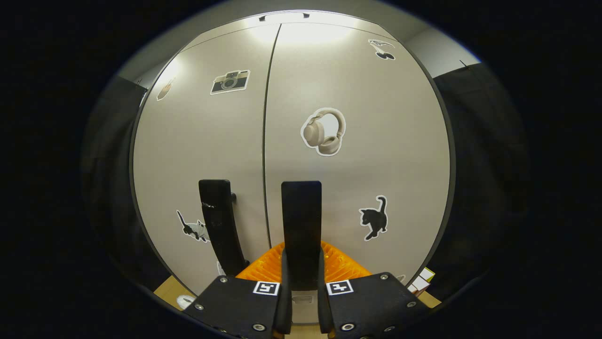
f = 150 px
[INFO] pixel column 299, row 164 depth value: 180 millimetres
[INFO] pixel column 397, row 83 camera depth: 180 millimetres
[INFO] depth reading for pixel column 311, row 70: 176 millimetres
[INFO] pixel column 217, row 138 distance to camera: 173 millimetres
